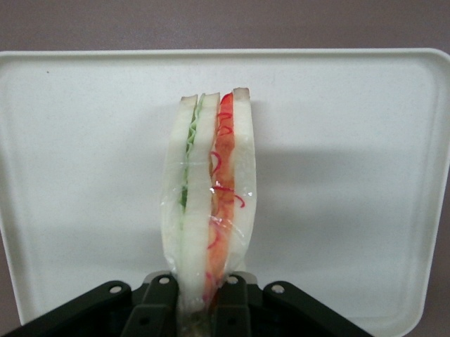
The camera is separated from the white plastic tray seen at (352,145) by 23.0 cm.
